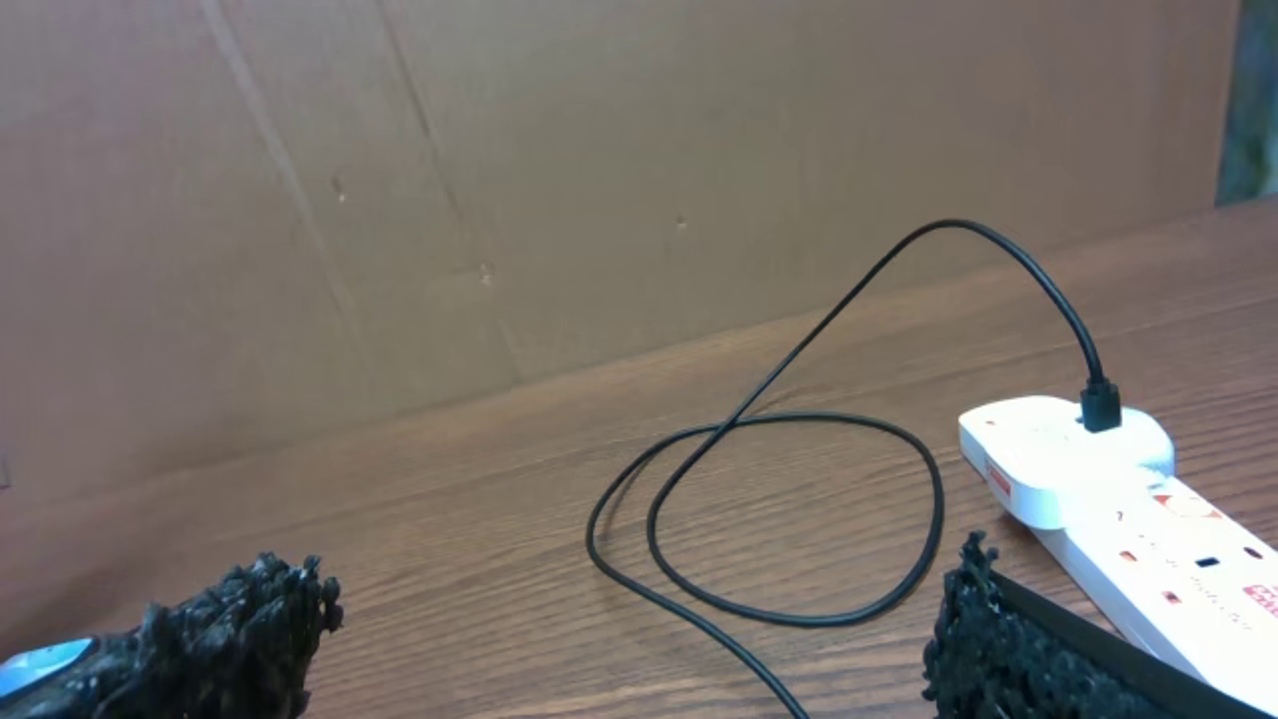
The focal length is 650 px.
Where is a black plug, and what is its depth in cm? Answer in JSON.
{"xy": [1103, 402], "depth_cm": 31.3}
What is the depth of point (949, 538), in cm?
32.7
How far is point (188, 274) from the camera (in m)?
0.622
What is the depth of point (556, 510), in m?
0.444
